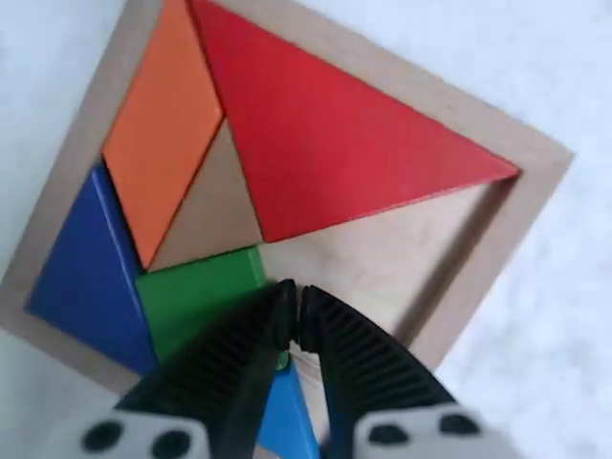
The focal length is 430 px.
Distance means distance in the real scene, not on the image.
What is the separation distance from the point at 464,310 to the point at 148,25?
0.117 m

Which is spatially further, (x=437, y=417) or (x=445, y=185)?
(x=445, y=185)

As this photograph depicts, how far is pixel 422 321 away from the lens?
12.5 centimetres

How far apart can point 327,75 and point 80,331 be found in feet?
0.346

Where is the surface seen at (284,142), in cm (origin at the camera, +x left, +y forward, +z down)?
(0.8, 11.8, -2.4)

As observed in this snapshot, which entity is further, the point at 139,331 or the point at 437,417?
the point at 139,331

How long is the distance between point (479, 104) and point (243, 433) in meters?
0.099

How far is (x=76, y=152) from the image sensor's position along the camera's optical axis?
0.125 m

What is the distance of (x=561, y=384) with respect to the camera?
12.5 cm

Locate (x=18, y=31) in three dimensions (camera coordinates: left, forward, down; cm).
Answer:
(8.7, 12.6, -5.8)

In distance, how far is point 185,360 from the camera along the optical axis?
96mm

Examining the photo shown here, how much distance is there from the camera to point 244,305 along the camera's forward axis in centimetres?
11.5

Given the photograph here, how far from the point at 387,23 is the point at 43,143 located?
10.6 centimetres

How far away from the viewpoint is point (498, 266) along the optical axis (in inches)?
4.67

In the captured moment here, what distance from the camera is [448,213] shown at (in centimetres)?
12.1

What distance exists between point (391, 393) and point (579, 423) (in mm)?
80

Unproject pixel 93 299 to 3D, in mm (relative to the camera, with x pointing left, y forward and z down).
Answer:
(67, 130, 21)

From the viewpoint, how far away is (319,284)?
0.128m

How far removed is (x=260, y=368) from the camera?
103mm

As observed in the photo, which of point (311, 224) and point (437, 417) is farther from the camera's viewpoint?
point (311, 224)

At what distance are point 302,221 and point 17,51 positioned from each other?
0.098m
